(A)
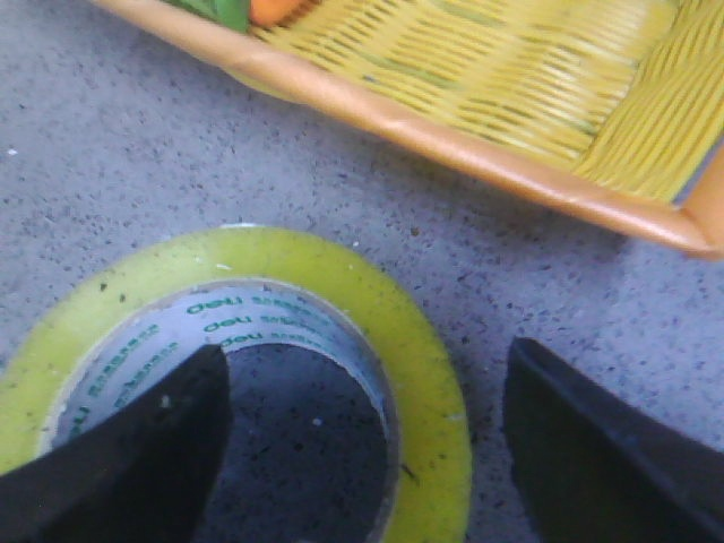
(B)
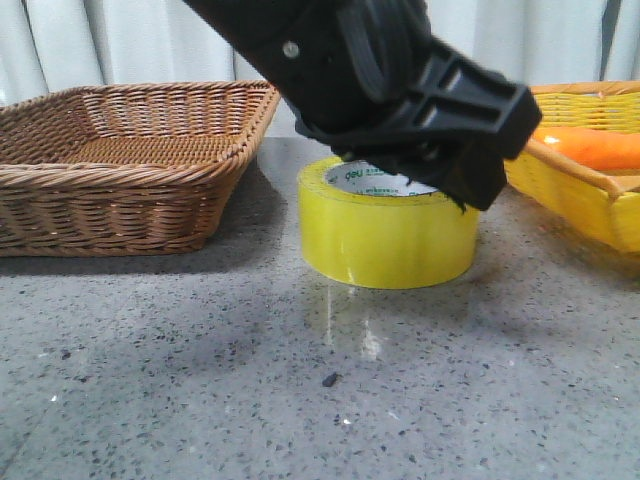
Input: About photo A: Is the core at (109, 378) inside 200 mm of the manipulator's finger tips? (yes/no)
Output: Yes.
